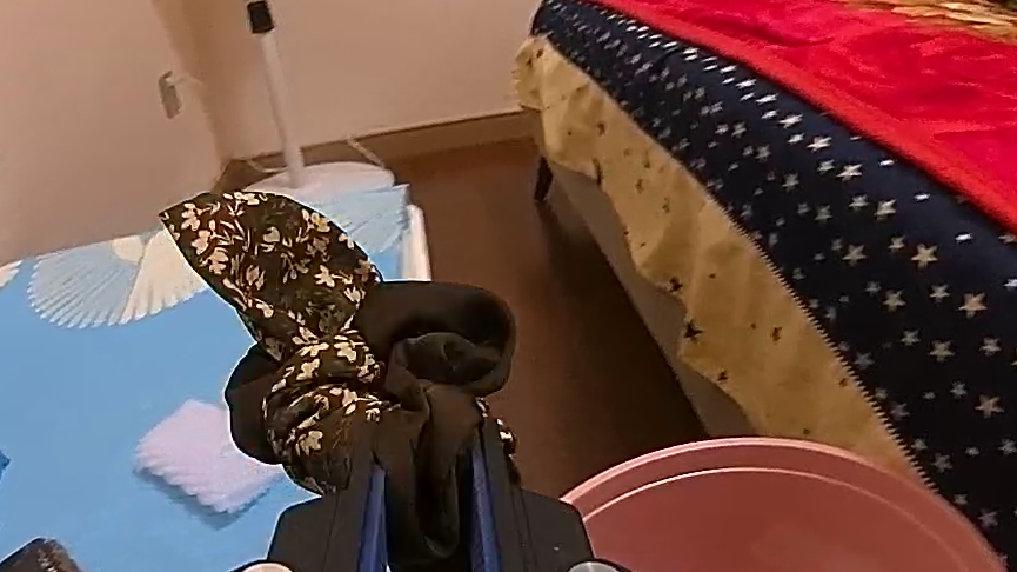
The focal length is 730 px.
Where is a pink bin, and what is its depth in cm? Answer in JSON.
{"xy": [756, 530], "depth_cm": 34.9}
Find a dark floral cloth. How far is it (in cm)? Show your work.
Position in the image: (352, 354)
Edges: (271, 462), (435, 283)
Size in pixels = sqrt((435 - 271)^2 + (462 - 283)^2) = 243 px
True size ≈ 5.2 cm
Depth = focal length * true size / size in pixels = 730 * 5.2 / 243 = 15.6 cm
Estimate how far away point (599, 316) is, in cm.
111.1
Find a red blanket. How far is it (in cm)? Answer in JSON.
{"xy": [998, 105], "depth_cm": 32.4}
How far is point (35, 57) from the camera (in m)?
0.862
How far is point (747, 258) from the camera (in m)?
0.475
